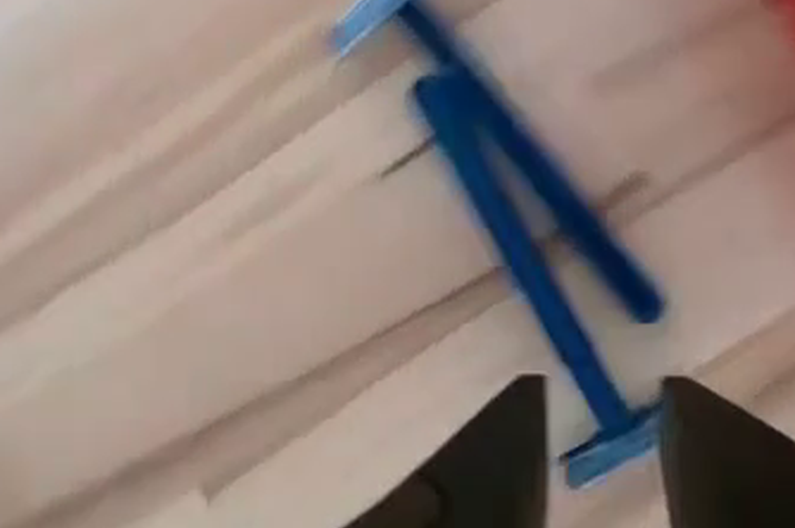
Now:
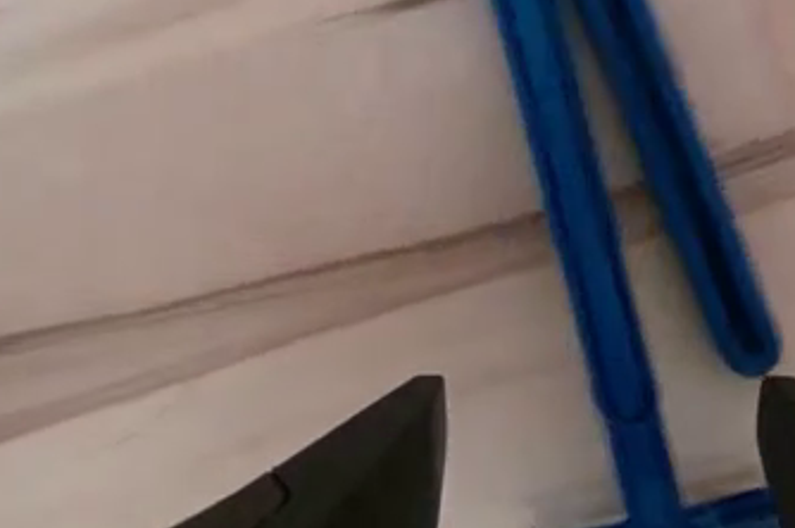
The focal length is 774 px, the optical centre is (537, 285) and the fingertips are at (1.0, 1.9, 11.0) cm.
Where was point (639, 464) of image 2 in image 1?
[597, 395]
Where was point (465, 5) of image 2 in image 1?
[429, 157]
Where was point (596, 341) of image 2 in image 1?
[551, 330]
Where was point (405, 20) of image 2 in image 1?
[398, 175]
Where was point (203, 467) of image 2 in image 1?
[352, 471]
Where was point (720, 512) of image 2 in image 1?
[651, 409]
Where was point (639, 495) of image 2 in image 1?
[603, 414]
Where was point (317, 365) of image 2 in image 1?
[400, 388]
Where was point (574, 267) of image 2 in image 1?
[529, 291]
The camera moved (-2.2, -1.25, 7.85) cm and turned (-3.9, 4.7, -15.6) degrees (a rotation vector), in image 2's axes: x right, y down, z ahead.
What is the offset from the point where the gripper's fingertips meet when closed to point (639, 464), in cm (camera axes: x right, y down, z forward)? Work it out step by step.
Match in image 1: (597, 395)
Lens distortion: small
Without the rotation = (597, 395) rotated by (3.9, -4.7, 15.6) degrees = (510, 346)
Parallax in x = 510 - 639 = -129 px
Pixels from centre = 510 - 537 = -27 px
Depth = (focal length * move right - pixels from centre * move ahead) / parallax = (774 * (-2.2) - (-27) * 7.85) / (-129) = (-1702.8 - (-211.95)) / (-129) = -1490.85 / (-129) = 11.6 cm
Right of the camera = (x - centre x) * depth / focal length = (639 - 537) * 11.6 / 774 = 1.5 cm
Down from the camera = (y - centre y) * depth / focal length = (464 - 285) * 11.6 / 774 = 2.7 cm
Offset = (right, down, depth) - fingertips = (1.5, 2.7, 11.6) - (1.0, 1.9, 11.0) = (0.5, 0.8, 0.6) cm
Between the fingers? yes
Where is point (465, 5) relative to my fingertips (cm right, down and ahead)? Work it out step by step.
Match in image 1: (429, 157)
Lens distortion: small
Without the rotation = (429, 157) rotated by (3.9, -4.7, 15.6) degrees = (409, 67)
Parallax in y = 67 - 5 = 62 px
Pixels from centre = 67 - 285 = -218 px
Depth = (focal length * move down - pixels from centre * move ahead) / parallax = (774 * (-1.25) - (-218) * 7.85) / 62 = (-967.5 - (-1711.3)) / 62 = 743.8 / 62 = 12.0 cm
Right of the camera = (x - centre x) * depth / focal length = (465 - 537) * 12.0 / 774 = -1.1 cm
Down from the camera = (y - centre y) * depth / focal length = (5 - 285) * 12.0 / 774 = -4.3 cm
Offset = (right, down, depth) - fingertips = (-1.1, -4.3, 12.0) - (1.0, 1.9, 11.0) = (-2.1, -6.2, 1.0) cm
Between the fingers? no
